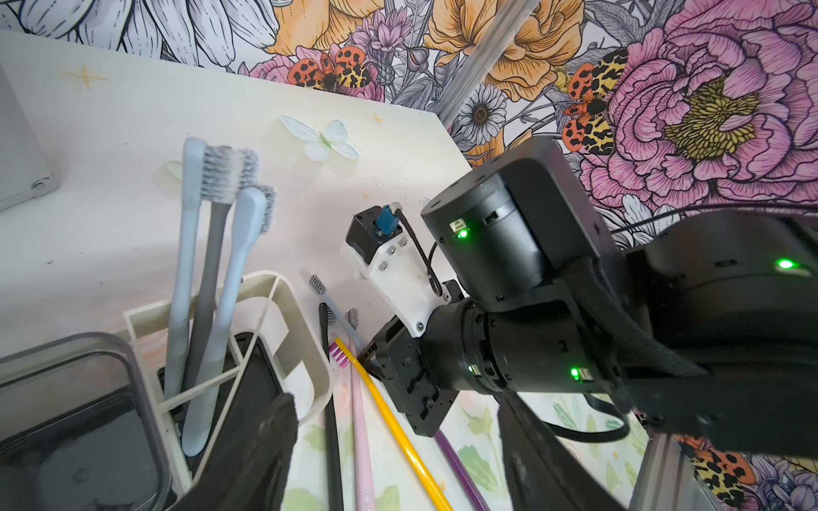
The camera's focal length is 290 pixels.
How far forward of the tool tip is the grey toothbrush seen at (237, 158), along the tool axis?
Approx. 39 millimetres
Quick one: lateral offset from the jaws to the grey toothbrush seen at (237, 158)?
Left: 57 millimetres
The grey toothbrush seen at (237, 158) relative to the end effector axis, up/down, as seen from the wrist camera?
Up: 69 millimetres
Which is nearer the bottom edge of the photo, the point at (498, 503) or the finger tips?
The point at (498, 503)
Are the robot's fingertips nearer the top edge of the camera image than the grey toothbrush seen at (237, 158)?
No
